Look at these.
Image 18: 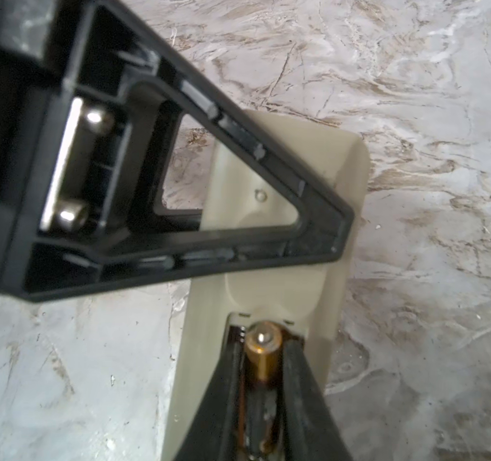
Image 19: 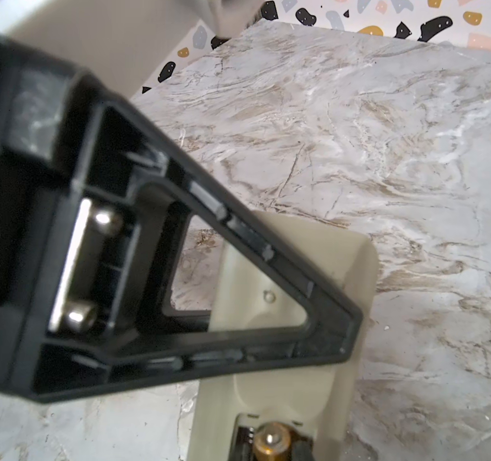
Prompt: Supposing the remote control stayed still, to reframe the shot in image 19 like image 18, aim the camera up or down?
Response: down

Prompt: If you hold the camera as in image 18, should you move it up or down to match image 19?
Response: up

